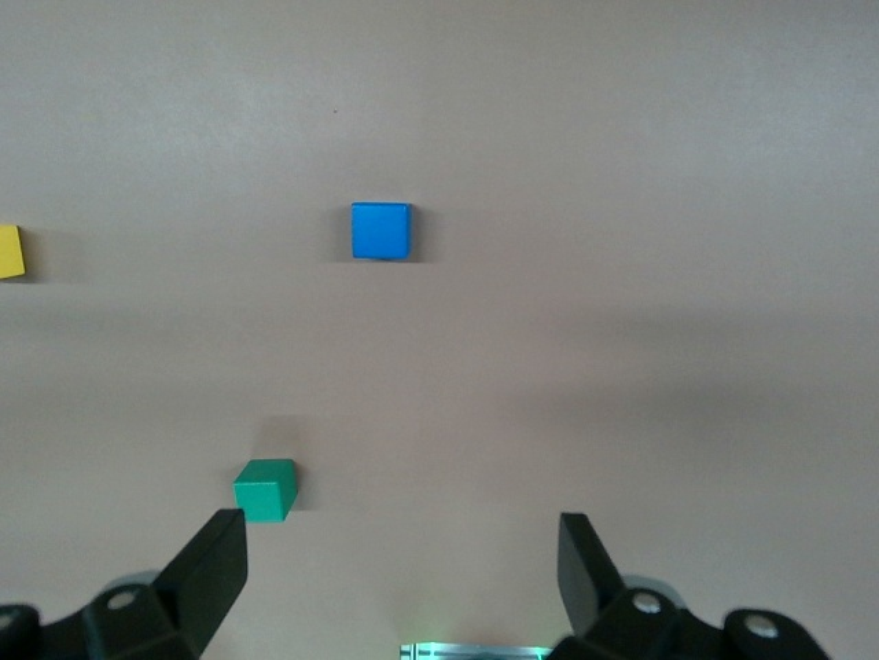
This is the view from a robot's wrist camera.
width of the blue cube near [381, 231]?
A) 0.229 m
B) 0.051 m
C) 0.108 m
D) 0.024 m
B
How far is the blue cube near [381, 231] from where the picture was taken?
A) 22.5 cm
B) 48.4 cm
B
